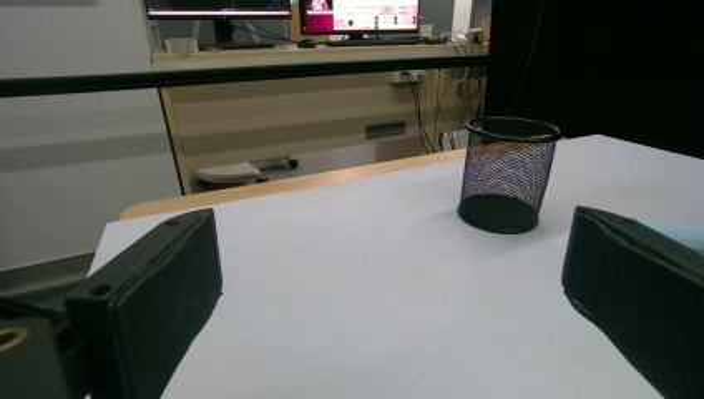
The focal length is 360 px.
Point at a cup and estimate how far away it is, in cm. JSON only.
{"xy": [508, 175], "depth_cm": 33.3}
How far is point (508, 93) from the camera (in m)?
1.485
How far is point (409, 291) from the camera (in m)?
0.279
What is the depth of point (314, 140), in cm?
157.3
